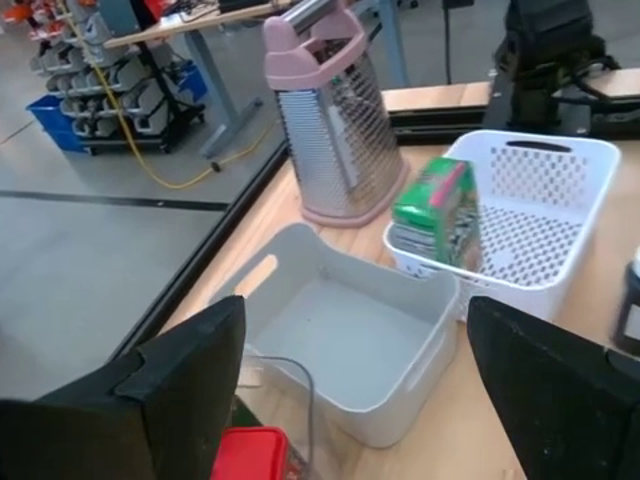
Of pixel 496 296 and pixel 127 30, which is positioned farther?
pixel 127 30

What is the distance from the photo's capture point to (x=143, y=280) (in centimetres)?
204.2

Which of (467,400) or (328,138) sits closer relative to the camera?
(467,400)

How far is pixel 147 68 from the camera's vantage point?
2.850 m

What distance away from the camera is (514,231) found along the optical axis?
1.495 feet

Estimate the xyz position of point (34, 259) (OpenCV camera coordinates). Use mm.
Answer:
(-1640, 111, 2457)

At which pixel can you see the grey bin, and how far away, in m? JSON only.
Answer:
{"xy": [344, 332], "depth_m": 0.424}

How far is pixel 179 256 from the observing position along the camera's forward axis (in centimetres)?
209.9

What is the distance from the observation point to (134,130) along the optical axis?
118.84 inches

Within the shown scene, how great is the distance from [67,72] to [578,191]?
331.0 cm

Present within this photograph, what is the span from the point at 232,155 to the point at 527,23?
2.448 meters

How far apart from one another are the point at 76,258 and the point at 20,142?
251.6 cm

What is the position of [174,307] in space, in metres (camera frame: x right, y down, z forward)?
(-0.177, 0.081, 0.521)

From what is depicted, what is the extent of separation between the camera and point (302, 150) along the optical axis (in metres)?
0.509

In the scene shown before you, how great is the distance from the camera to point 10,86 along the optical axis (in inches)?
203.77

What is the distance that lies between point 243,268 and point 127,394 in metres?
0.362

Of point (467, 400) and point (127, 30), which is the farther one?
point (127, 30)

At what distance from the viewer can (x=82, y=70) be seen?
2772mm
